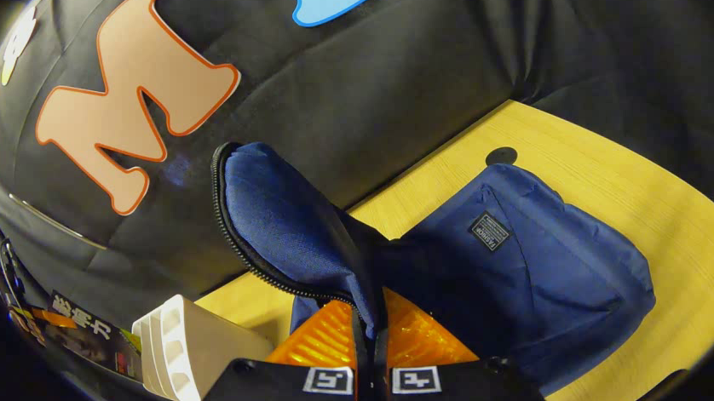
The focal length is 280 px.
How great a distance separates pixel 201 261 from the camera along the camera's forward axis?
1.687ft

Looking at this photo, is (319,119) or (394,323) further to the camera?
(319,119)

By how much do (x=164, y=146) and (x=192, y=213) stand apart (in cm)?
15.0

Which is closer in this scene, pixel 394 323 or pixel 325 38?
pixel 394 323

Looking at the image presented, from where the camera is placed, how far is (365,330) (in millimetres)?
99

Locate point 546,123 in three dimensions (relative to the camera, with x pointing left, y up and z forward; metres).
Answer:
(-0.308, 0.135, 0.344)

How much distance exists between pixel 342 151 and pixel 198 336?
383 millimetres

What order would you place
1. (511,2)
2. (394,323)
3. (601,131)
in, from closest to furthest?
(394,323) → (511,2) → (601,131)

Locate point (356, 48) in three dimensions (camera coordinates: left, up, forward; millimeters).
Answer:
(4, 228, 309)

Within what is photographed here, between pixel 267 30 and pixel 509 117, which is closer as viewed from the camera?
pixel 267 30

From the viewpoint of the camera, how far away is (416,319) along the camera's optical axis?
0.105 m

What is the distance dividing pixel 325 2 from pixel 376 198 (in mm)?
371

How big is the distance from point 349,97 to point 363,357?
35.7cm

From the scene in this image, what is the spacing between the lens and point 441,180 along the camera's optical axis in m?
0.422

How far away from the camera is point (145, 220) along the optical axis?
0.388 metres

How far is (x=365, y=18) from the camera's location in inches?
10.98

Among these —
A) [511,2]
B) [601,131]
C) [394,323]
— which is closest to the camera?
[394,323]

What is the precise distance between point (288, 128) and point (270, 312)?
0.389m

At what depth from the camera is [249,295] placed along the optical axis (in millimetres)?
541

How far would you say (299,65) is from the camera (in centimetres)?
30.9

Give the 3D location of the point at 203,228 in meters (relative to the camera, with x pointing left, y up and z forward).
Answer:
(0.290, -0.066, 0.451)

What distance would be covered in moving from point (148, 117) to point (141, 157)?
0.073 meters

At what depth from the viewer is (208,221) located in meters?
0.444
